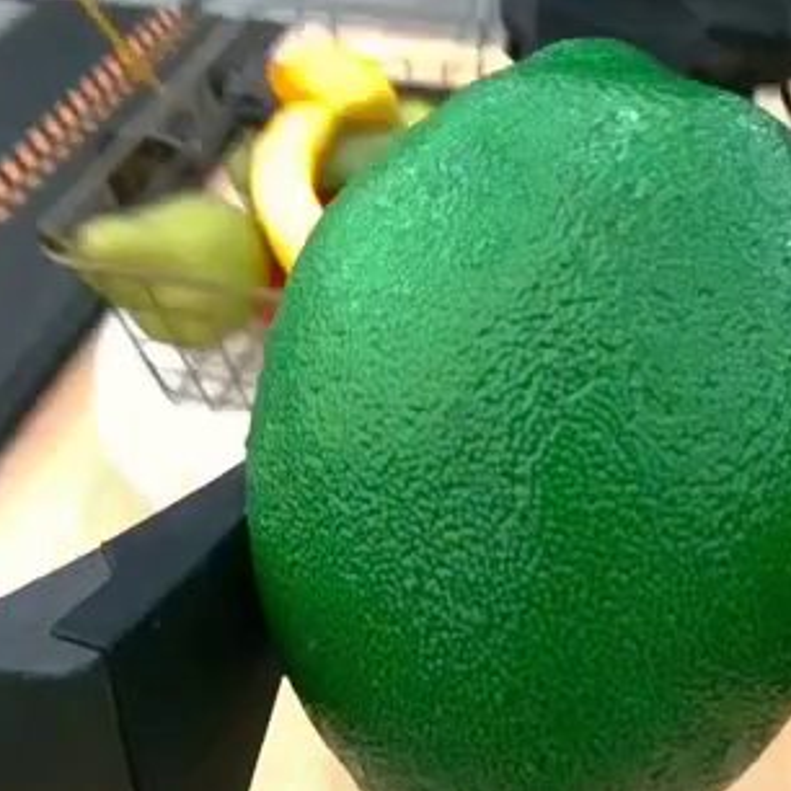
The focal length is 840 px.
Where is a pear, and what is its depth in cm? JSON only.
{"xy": [174, 257], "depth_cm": 40.1}
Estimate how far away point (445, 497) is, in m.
0.069
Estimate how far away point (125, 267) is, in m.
0.394
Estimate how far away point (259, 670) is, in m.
0.089
